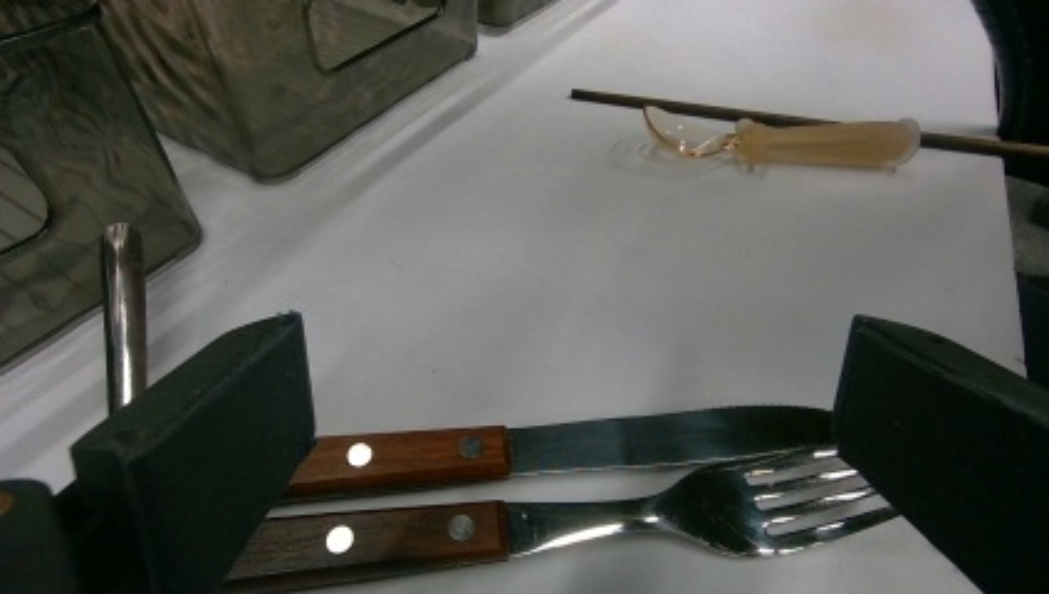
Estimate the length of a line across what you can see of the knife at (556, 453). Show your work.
Actual size ≈ 1.2 cm
Opposite edges: (554, 424), (558, 471)
Size in pixels = √((558 - 554)² + (471 - 424)²) = 47 px
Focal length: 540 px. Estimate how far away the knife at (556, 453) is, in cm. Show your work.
Distance = focal length × actual size / size in pixels = 540 × 1.2 / 47 = 13.8 cm
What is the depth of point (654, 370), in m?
0.167
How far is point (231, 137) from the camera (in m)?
0.198
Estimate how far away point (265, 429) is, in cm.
7.4
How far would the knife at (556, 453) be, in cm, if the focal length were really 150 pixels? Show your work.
Distance = focal length × actual size / size in pixels = 150 × 1.2 / 47 = 3.8 cm
